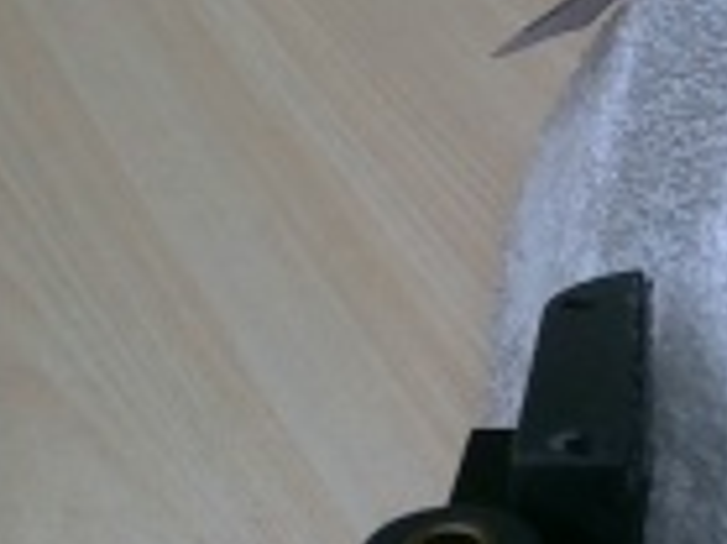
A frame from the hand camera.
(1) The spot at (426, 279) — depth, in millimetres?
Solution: 202 millimetres
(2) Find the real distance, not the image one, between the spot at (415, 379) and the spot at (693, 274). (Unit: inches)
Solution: 3.8 inches
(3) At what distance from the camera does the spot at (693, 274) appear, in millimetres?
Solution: 98 millimetres
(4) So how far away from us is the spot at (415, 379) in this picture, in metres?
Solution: 0.192 metres
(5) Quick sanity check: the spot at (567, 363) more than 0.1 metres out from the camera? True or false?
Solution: false
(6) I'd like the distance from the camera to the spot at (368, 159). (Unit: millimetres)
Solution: 223 millimetres
